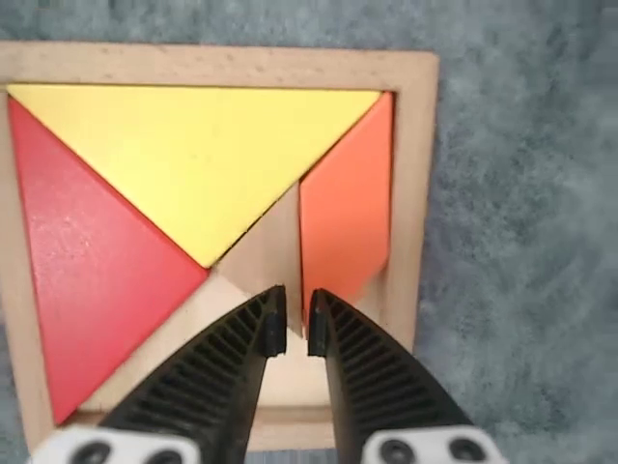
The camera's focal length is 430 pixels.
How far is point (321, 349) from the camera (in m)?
0.112
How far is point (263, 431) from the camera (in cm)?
14.0
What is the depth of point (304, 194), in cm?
12.2
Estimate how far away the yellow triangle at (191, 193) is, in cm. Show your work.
Physical size ≈ 4.5 cm
Edge pixels: (190, 255), (193, 87)
Size in pixels = sqrt((193 - 190)^2 + (255 - 87)^2) = 168 px
Depth = focal length * physical size / size in pixels = 430 * 4.5 / 168 = 11.5 cm
